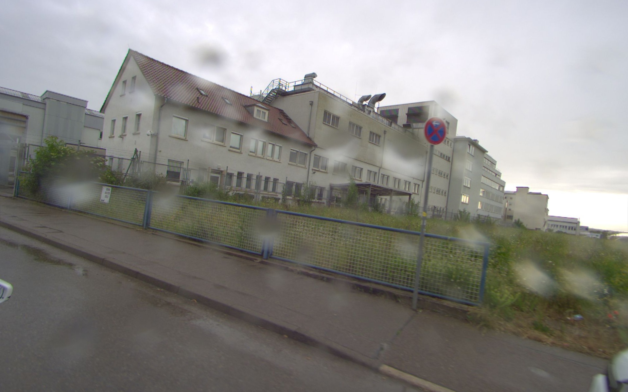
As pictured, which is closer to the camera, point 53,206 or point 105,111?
point 53,206

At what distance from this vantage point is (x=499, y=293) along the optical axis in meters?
5.56

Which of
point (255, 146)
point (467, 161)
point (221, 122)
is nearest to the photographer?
point (221, 122)

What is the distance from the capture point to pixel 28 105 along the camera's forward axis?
181ft

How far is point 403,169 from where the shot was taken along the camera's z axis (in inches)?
1943

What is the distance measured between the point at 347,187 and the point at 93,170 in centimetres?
2577

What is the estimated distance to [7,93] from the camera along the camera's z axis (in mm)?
52873

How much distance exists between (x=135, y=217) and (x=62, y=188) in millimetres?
4658

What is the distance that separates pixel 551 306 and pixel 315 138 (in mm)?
29743

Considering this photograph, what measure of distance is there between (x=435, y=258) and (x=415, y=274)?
571 mm

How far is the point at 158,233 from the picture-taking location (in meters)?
9.00

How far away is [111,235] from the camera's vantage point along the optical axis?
25.9 feet

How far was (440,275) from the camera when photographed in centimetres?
553

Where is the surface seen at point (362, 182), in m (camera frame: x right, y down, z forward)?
(6.00, -2.76, 41.42)

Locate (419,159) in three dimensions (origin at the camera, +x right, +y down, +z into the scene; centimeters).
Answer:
(1733, -722, 5355)

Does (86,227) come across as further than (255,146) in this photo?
No

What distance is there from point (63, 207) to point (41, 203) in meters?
1.26

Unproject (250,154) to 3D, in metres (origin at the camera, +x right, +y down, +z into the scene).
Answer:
(-5.73, -4.26, 28.28)

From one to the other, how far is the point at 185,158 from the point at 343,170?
2726cm

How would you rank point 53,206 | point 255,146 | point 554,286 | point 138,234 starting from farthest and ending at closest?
point 255,146
point 53,206
point 138,234
point 554,286

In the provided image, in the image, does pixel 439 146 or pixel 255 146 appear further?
pixel 255 146

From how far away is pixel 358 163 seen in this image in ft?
133

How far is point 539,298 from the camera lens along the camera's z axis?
19.5 feet
